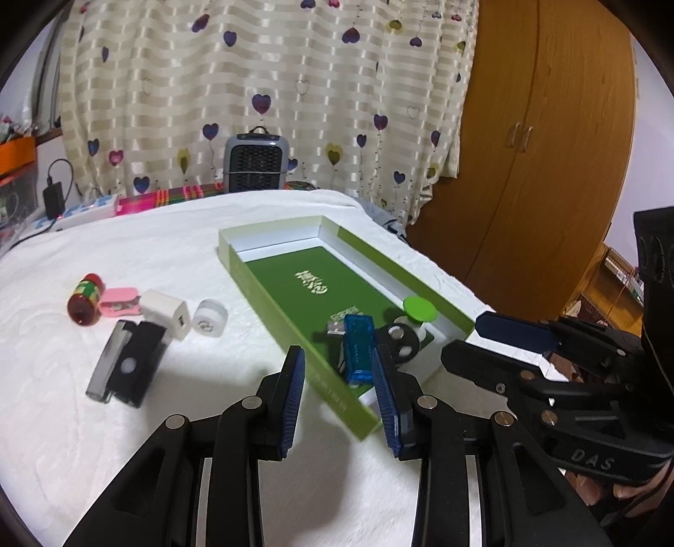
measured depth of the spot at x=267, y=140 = 386 mm
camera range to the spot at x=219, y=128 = 524 mm
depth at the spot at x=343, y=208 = 462 mm
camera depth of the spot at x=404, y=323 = 212 mm
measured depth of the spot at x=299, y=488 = 115 mm
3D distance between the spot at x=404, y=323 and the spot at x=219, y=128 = 639 mm
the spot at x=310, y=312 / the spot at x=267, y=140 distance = 328 mm
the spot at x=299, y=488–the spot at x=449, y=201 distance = 1053 mm
